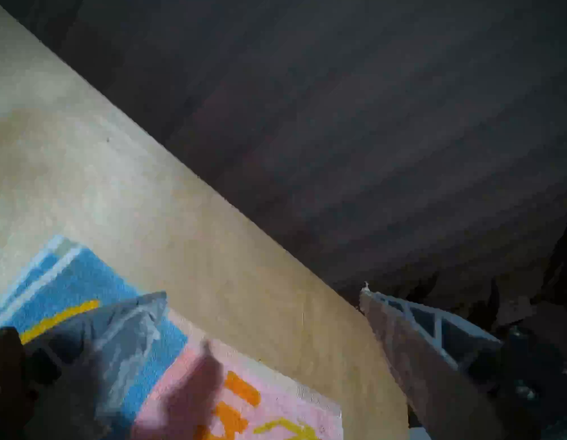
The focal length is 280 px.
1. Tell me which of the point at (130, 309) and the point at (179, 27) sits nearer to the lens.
The point at (130, 309)
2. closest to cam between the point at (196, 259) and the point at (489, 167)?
The point at (196, 259)
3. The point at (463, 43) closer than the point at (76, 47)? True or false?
True
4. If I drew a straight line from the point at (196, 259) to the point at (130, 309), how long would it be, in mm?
200 mm
